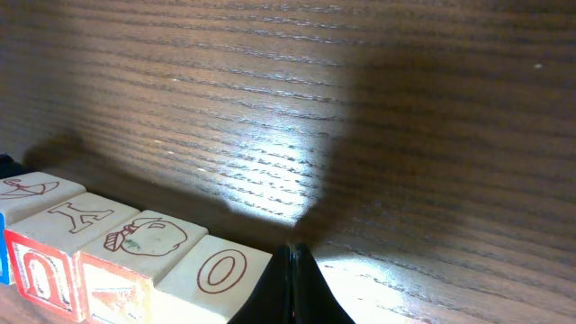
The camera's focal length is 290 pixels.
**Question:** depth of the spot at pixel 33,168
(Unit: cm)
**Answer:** 13 cm

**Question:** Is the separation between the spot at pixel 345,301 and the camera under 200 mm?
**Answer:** Yes

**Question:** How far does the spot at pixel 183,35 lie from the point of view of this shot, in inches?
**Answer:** 4 in

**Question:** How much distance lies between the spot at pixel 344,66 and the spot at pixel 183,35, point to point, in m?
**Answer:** 0.05 m

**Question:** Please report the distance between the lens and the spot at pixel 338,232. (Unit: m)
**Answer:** 0.09 m

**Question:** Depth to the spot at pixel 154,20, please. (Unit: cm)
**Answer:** 9 cm

